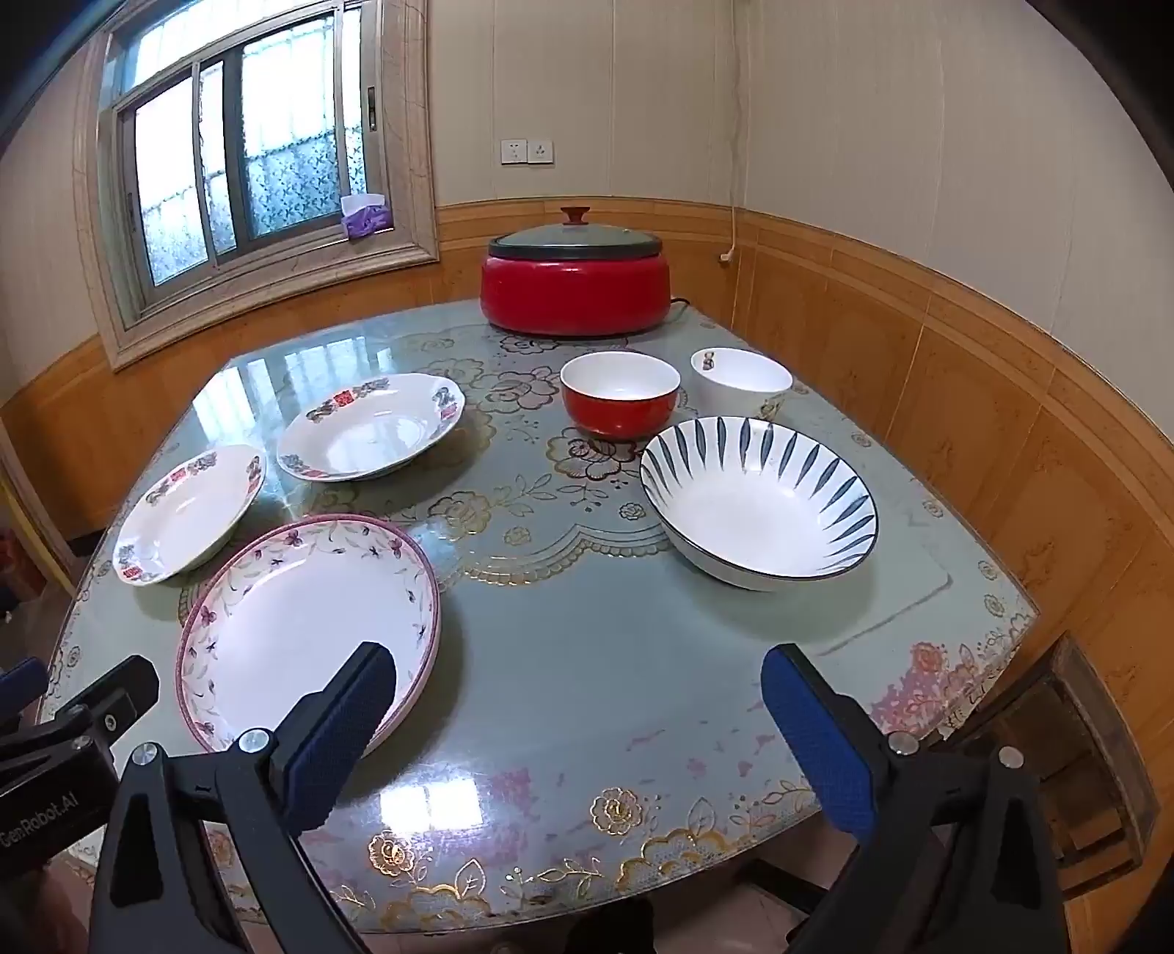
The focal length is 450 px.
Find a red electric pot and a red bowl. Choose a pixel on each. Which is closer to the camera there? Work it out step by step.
Red electric pot: at (577, 276), depth: about 57.5 cm
Red bowl: at (613, 385), depth: about 47.0 cm
Depths: 47.0 < 57.5
Answer: red bowl
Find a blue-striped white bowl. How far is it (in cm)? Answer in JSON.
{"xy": [752, 498], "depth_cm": 35.8}
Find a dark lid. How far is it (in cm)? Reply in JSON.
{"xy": [577, 240], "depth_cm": 58.0}
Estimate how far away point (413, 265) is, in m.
1.237
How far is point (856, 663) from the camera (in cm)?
24.9
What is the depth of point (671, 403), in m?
0.401
